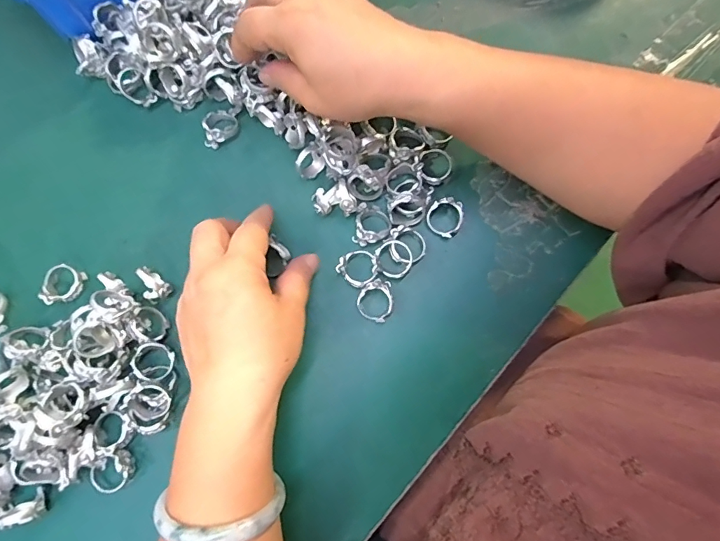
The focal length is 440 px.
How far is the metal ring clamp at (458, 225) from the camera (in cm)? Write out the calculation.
Opposite edges: (445, 197), (445, 238)
True size ≈ 2.9 cm
Size in pixels = 238 − 197 = 41 px
Depth = focal length × true size ÷ size in pixels = 440 × 2.9 ÷ 41 = 31.1 cm
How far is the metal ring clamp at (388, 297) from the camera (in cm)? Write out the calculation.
Opposite edges: (377, 278), (377, 323)
True size ≈ 3.1 cm
Size in pixels = 323 − 278 = 45 px
Depth = focal length × true size ÷ size in pixels = 440 × 3.1 ÷ 45 = 30.3 cm
